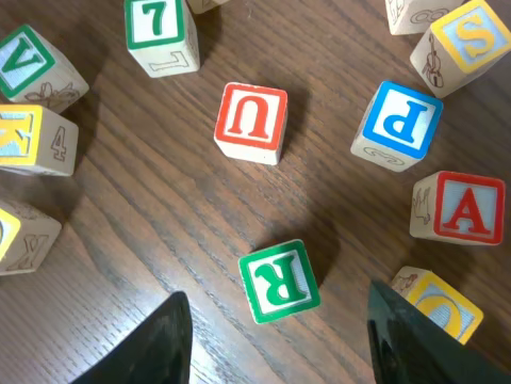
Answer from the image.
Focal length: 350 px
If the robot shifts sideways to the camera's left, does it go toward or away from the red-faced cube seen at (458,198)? Away from.
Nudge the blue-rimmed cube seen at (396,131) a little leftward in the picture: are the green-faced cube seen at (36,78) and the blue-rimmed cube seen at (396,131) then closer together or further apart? Closer together.
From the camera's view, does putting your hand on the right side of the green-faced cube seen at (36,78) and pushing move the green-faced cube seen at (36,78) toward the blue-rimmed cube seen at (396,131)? No.
